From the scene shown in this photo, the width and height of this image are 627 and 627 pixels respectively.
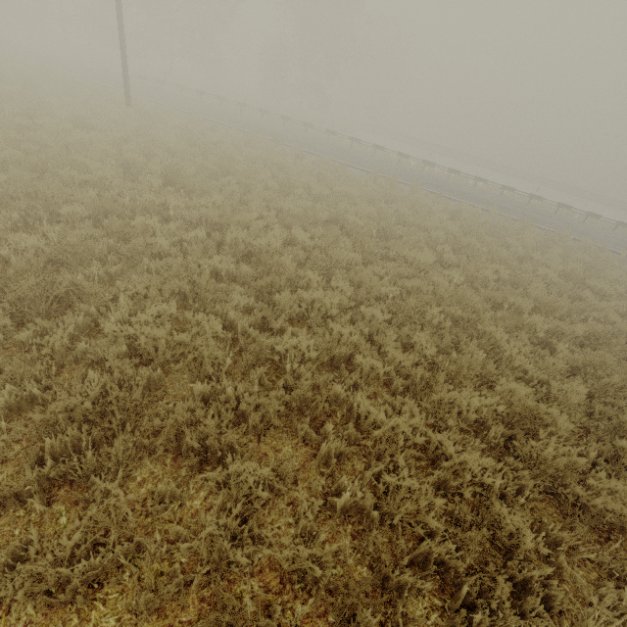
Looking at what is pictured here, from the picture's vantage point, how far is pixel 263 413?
3766 mm

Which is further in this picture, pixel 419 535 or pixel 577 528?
pixel 577 528

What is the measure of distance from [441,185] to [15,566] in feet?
74.4

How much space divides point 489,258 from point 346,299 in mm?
7042

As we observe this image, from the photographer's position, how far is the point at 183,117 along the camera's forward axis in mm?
17672

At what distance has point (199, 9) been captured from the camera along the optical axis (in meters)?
33.9

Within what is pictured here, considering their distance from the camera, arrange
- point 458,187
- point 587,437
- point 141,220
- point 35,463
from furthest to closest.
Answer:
point 458,187 → point 141,220 → point 587,437 → point 35,463

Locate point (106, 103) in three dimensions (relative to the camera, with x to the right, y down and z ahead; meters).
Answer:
(-9.84, -9.98, 14.88)

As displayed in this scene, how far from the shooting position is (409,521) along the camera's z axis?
337 centimetres

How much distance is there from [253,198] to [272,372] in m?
6.78

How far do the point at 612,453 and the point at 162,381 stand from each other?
20.9 ft

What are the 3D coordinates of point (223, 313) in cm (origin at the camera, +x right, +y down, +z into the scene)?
(-144, 1, 503)

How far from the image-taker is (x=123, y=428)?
3.40 meters

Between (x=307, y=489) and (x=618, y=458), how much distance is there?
16.1 ft

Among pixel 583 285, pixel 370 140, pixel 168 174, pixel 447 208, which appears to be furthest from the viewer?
pixel 370 140

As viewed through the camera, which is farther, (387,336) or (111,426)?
(387,336)

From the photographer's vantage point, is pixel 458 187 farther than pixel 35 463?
Yes

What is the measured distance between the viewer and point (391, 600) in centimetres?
279

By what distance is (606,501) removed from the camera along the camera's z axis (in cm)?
356

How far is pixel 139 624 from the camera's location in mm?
2201

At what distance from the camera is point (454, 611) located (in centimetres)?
275

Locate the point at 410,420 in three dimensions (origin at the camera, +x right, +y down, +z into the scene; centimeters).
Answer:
(114, 126, 367)
